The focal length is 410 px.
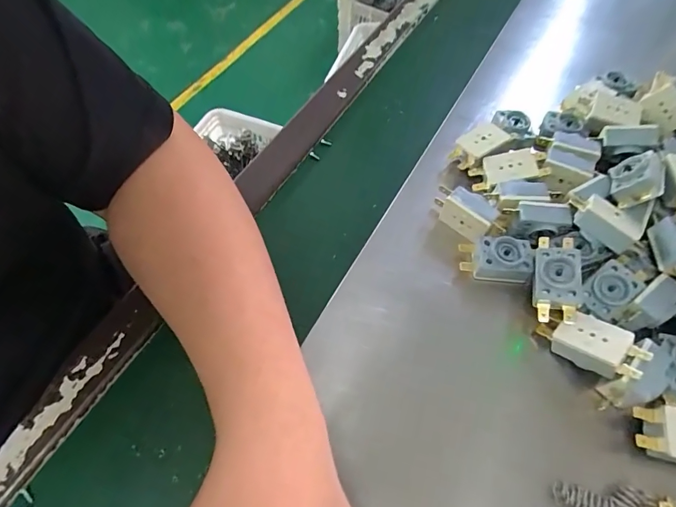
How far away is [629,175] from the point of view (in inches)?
11.51

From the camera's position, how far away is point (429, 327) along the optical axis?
32.1 cm

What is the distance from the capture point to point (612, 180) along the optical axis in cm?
30.4

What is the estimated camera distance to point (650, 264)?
28.0 cm

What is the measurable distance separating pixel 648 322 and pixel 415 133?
0.406 metres

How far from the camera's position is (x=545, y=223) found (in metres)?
0.294

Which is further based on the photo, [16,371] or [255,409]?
[16,371]

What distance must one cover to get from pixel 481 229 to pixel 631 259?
0.339ft

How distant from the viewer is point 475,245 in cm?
29.5

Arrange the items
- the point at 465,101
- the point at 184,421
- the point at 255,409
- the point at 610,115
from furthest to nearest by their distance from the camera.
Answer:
the point at 465,101
the point at 610,115
the point at 184,421
the point at 255,409

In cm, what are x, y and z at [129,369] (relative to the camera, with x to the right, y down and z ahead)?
(-14.4, 8.0, 28.1)

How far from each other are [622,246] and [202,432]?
30.3 centimetres

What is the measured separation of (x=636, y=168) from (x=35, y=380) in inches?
17.12

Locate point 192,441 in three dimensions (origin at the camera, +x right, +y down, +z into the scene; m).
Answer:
(-0.091, 0.117, 0.254)

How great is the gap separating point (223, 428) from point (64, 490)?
0.431 ft

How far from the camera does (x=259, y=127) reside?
111.5 centimetres

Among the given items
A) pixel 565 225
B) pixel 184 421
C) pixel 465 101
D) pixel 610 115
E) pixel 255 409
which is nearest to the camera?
pixel 255 409

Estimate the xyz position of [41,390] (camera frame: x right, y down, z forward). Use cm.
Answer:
(-19.6, 9.1, 26.9)

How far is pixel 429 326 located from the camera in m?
0.321

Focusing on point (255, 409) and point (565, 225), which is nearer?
point (255, 409)

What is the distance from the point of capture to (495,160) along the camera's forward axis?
327 millimetres

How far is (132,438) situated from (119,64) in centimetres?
24.5

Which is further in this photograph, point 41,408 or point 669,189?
point 669,189
